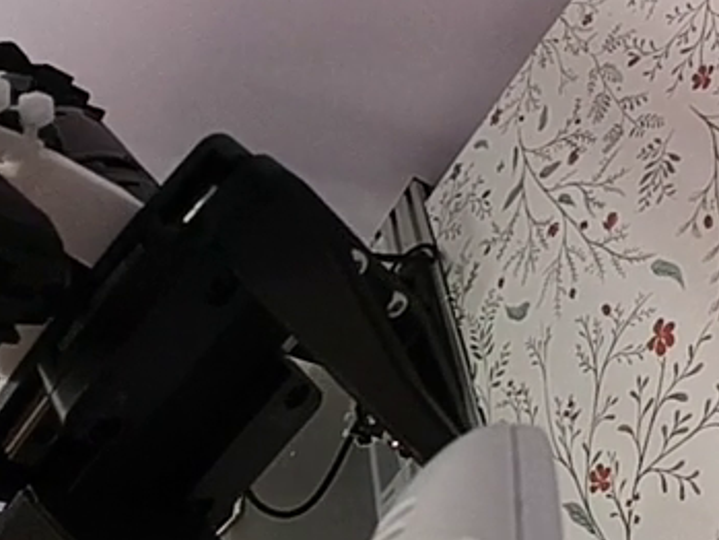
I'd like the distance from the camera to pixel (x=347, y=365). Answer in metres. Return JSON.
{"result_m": 0.123}
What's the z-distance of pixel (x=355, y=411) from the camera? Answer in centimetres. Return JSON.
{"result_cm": 62.1}
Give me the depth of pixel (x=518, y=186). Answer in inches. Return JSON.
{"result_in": 20.6}
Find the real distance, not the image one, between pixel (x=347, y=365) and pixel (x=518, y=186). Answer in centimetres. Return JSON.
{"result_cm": 42.5}
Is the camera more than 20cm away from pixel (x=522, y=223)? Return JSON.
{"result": true}
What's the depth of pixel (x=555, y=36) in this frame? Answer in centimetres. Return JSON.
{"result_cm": 56.8}
